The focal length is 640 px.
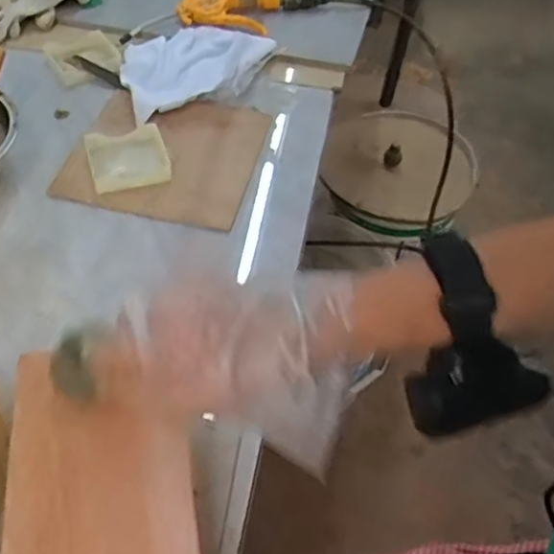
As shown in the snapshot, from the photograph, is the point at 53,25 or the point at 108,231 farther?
the point at 53,25

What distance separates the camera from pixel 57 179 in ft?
1.958

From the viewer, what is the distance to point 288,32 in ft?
2.842

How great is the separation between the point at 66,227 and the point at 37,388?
0.228m

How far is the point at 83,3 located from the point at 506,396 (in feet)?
2.428

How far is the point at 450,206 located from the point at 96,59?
948 millimetres

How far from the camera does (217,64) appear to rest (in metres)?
0.699

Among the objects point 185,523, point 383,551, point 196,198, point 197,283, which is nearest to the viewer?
point 185,523

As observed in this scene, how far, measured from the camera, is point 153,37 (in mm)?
787

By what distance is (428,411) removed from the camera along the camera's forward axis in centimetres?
35.3

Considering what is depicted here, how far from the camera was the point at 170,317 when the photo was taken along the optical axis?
33.4 centimetres

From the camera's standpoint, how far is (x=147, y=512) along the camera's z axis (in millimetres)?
334

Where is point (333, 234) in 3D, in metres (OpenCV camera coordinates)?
(0.107, -0.086, 1.278)

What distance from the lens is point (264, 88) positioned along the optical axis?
2.398ft

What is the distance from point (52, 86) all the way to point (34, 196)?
0.601 feet

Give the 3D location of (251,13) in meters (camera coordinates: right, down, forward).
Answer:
(-0.034, -0.349, 0.828)

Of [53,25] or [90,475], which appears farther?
[53,25]

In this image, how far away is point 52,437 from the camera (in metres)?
0.356

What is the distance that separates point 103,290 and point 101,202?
111 mm

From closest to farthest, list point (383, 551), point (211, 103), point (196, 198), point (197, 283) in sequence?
point (197, 283), point (196, 198), point (211, 103), point (383, 551)

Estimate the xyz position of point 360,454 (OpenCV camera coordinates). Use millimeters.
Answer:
(149, 322, 1232)

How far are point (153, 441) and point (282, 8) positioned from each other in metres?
0.666
